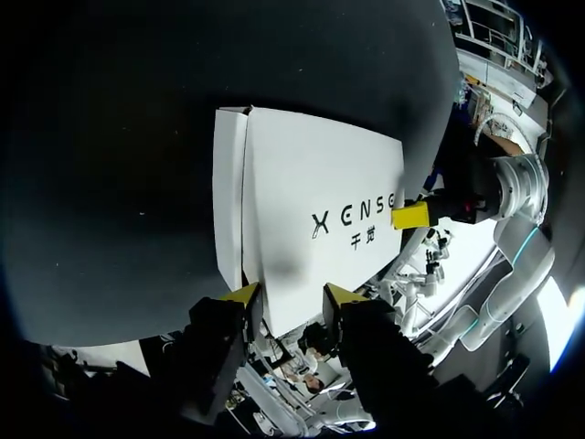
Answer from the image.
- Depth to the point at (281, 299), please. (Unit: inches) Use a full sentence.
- The estimated depth of the point at (281, 299) from the camera is 4.5 in.
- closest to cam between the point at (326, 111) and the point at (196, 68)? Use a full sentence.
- Between the point at (326, 111) and the point at (196, 68), the one that comes first in depth is the point at (196, 68).
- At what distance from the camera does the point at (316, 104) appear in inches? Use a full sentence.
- Relative to the camera, the point at (316, 104) sits at a depth of 5.7 in.
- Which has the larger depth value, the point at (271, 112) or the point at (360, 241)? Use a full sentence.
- Depth comparison of the point at (271, 112) and the point at (360, 241): the farther is the point at (360, 241).
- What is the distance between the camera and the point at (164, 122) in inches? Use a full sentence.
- In this image, the depth of the point at (164, 122) is roughly 3.3 in.
